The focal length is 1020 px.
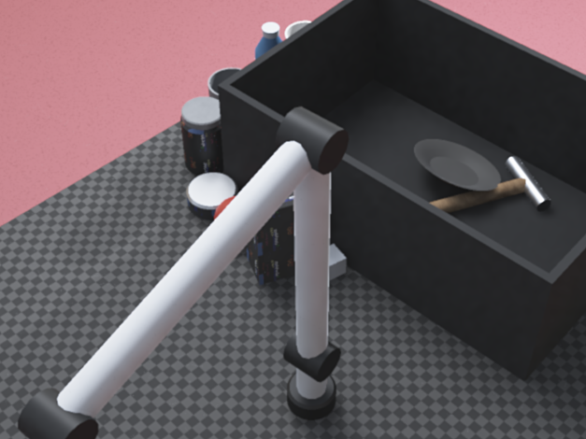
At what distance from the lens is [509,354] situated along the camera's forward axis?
4.772 ft

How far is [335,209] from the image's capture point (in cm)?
155.1

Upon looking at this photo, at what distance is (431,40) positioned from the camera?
1.77 m

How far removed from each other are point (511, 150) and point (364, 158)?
0.26m

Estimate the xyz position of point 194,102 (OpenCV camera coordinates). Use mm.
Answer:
(-163, -195, 1703)

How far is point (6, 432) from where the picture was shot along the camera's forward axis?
141.4cm

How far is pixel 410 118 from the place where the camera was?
6.085 ft

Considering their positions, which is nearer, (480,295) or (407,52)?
(480,295)

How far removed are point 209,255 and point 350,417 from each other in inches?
19.56

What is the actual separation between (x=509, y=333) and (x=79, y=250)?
0.69 m

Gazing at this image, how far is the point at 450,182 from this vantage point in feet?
5.44

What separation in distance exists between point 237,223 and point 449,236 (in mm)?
453

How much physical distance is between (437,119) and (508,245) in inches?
12.52

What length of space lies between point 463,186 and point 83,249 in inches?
24.49

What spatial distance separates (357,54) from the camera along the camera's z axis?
183.8 cm

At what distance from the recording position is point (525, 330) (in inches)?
55.04

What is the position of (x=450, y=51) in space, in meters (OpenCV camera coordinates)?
(0.271, -0.287, 1.751)

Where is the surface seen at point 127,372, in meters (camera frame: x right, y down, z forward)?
(-0.162, 0.150, 1.004)

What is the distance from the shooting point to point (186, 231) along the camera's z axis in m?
1.67
